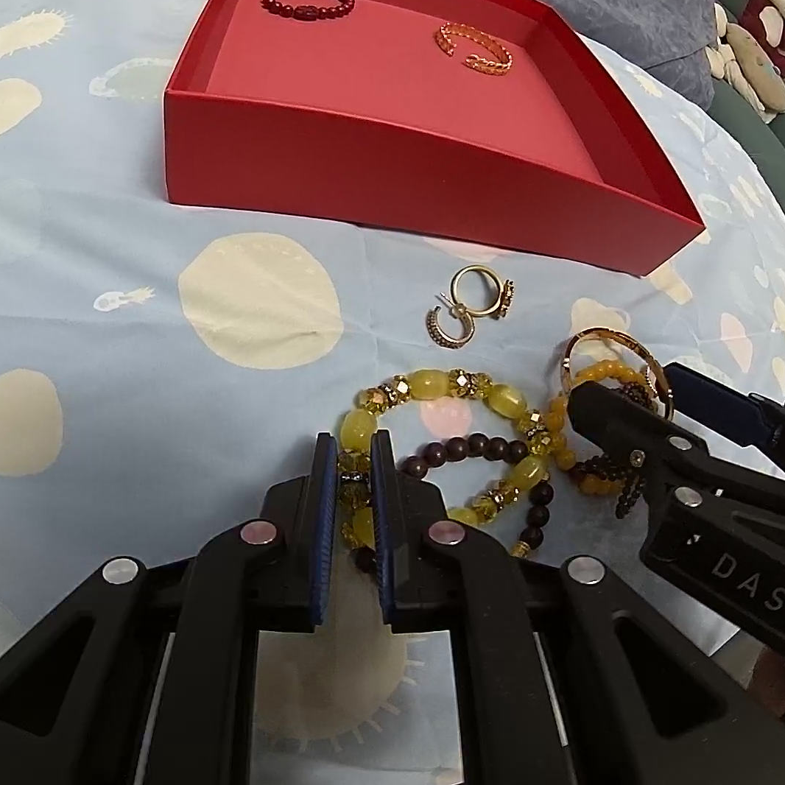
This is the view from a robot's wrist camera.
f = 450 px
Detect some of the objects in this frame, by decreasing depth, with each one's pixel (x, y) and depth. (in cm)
- gold bangle: [504, 63], 28.0 cm
- gold ring: [504, 289], 17.0 cm
- dark brown bead bracelet: [434, 454], 13.5 cm

